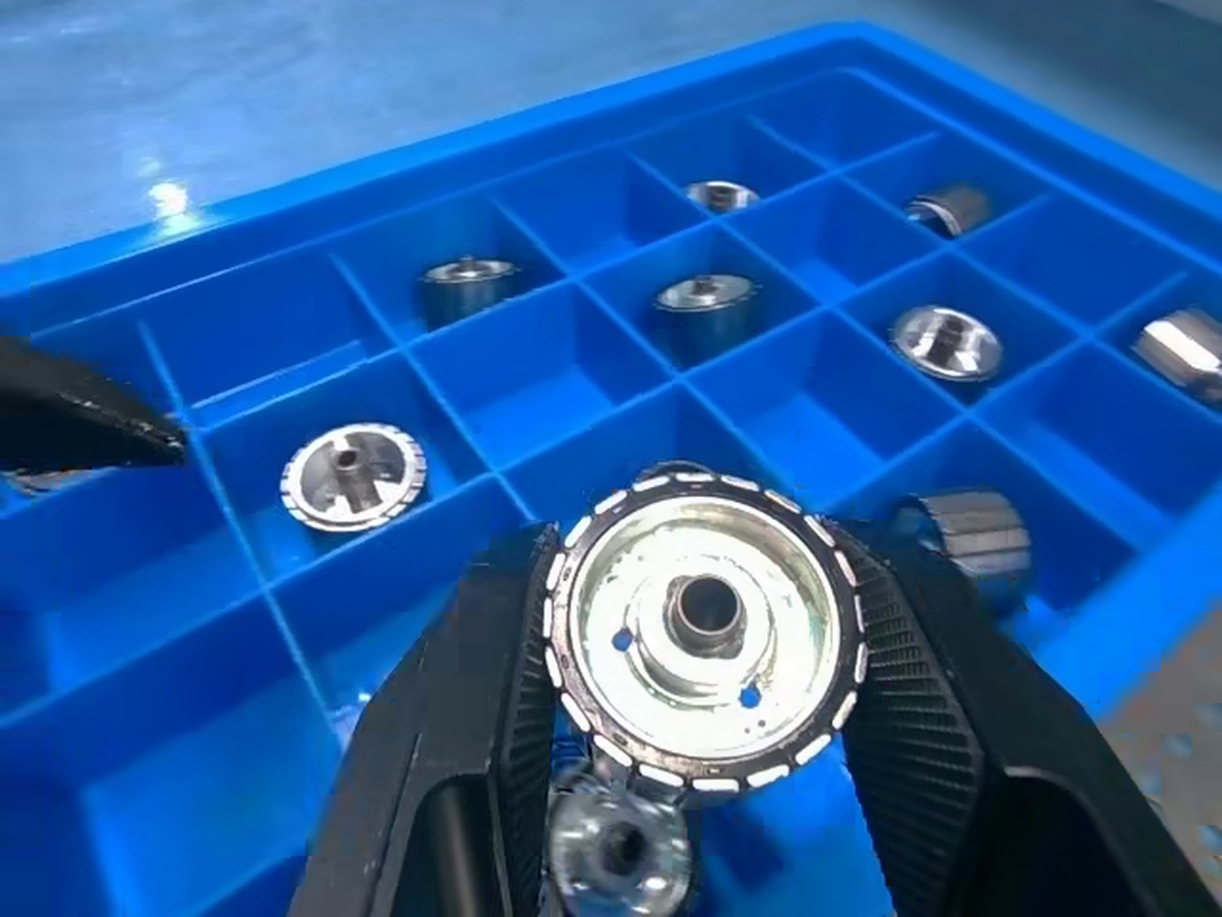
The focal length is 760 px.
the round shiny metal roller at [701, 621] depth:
79 mm.
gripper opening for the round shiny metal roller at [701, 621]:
33 mm.
